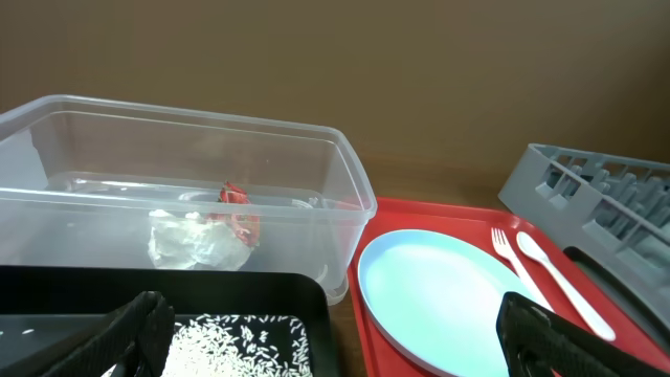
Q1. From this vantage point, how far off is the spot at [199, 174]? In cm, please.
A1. Around 41.4 centimetres.

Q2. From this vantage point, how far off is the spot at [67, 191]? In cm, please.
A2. Around 36.5 centimetres.

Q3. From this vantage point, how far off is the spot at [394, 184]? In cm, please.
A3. Around 55.6 centimetres.

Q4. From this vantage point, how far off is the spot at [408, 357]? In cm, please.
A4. Around 27.6 centimetres.

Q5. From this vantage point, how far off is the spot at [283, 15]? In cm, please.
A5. Around 51.0 centimetres.

